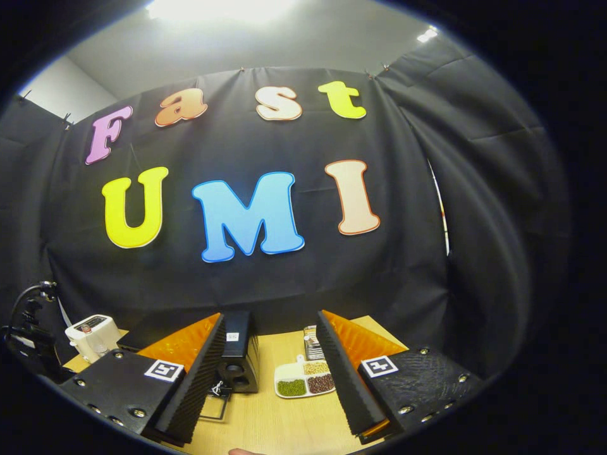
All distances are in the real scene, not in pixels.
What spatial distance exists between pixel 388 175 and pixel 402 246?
0.327m

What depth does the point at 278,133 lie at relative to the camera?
687mm

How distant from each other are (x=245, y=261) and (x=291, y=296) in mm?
215

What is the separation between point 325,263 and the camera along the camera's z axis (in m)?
0.702

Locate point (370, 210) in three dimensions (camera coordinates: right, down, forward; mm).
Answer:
(260, -75, 743)

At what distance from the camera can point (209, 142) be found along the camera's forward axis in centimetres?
62.5

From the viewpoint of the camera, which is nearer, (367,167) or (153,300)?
(153,300)

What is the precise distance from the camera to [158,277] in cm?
56.2

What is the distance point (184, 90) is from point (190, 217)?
0.706m

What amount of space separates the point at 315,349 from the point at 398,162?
2.776ft

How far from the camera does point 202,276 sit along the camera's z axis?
0.608 metres

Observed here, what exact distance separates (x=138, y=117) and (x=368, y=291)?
1.300m

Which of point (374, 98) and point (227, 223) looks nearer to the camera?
point (227, 223)

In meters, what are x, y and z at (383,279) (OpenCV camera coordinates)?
(0.331, 0.229, 0.754)

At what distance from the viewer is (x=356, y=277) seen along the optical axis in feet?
2.378

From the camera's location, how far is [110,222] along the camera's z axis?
0.496m

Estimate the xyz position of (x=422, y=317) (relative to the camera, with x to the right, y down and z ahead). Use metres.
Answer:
(0.582, 0.459, 0.743)

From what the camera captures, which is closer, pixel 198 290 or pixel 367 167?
pixel 198 290

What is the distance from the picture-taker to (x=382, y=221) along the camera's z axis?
29.68 inches

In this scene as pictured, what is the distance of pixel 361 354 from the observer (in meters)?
0.085

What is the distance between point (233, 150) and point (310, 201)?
0.344m
